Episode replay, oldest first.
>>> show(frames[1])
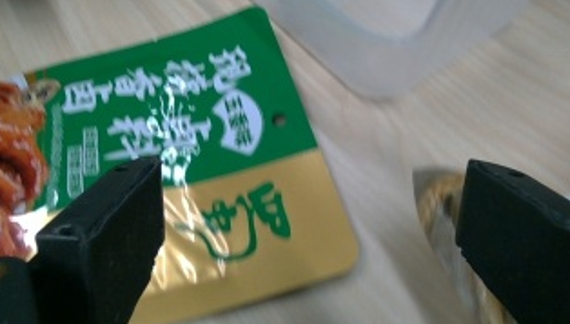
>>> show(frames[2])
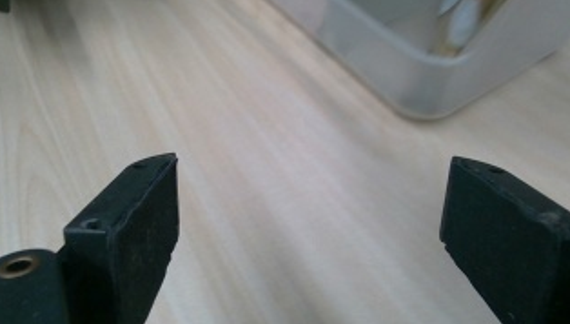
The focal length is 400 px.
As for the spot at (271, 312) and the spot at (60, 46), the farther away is the spot at (60, 46).
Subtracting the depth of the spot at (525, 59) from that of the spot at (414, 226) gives -0.040 meters.
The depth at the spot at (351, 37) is 0.216 meters.
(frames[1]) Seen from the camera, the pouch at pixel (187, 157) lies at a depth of 0.191 meters.
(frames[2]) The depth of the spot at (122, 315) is 0.067 meters.
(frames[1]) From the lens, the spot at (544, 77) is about 0.228 meters away.
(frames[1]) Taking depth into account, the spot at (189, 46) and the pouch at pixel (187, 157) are 0.076 meters apart.
